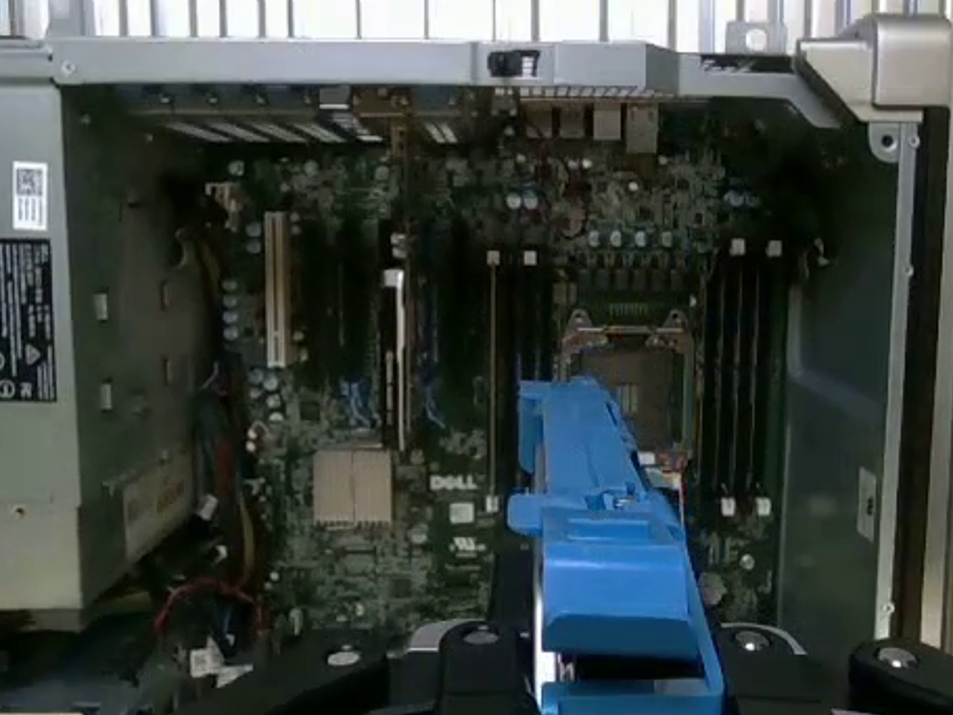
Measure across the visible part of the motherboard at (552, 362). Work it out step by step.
Physical size ~ 31.8 cm
Edges: (228, 362), (782, 362)
Size in the image = 782 - 228 = 554 px
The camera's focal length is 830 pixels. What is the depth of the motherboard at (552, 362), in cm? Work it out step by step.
Depth = focal length * physical size / size in the image = 830 * 31.8 / 554 = 47.6 cm
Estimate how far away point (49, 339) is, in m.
0.324
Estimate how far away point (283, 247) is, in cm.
46.0
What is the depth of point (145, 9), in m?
0.468
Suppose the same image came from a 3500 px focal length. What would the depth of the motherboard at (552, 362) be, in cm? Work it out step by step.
Depth = focal length * physical size / size in the image = 3500 * 31.8 / 554 = 200.9 cm
